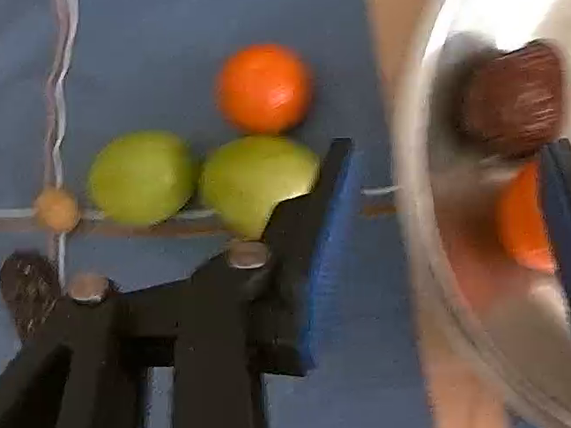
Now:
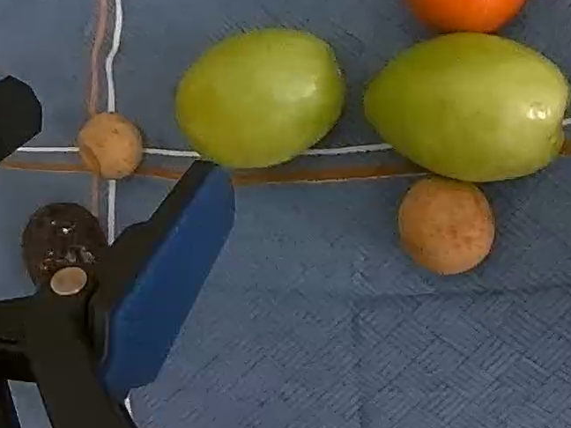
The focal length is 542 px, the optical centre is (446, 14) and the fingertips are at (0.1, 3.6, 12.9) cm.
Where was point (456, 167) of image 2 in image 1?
[245, 227]
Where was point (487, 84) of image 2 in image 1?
[255, 174]
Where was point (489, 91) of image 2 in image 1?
[251, 179]
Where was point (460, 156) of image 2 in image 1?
[244, 220]
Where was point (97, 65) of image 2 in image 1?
[48, 151]
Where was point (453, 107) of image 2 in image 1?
[232, 189]
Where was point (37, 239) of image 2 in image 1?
[9, 277]
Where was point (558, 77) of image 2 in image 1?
[309, 167]
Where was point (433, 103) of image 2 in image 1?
[225, 185]
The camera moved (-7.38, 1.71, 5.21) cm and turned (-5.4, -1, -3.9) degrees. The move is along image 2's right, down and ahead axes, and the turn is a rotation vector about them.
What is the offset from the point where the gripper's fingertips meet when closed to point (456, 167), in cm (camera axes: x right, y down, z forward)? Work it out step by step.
In image 1: (245, 227)
Lens distortion: too large to triangulate
Estimated depth ≈ 12.8 cm
Right of the camera = (x - centre x) · depth / focal length = (456 - 446) · 12.8 / 542 = 0.2 cm
Down from the camera = (y - centre y) · depth / focal length = (167 - 14) · 12.8 / 542 = 3.6 cm
From the fingertips = (right, down, depth) - fingertips = (0.2, 3.6, 12.8) - (0.1, 3.6, 12.9) = (0.1, 0.0, -0.1) cm
Would closing now pinch that exact spot? yes
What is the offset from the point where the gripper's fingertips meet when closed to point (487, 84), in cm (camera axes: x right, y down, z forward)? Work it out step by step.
In image 1: (255, 174)
Lens distortion: too large to triangulate
Estimated depth ≈ 12.4 cm
Right of the camera = (x - centre x) · depth / focal length = (487 - 446) · 12.4 / 542 = 0.9 cm
Down from the camera = (y - centre y) · depth / focal length = (84 - 14) · 12.4 / 542 = 1.6 cm
From the fingertips = (right, down, depth) - fingertips = (0.9, 1.6, 12.4) - (0.1, 3.6, 12.9) = (0.8, -2.0, -0.5) cm
Would closing now pinch that exact spot? no
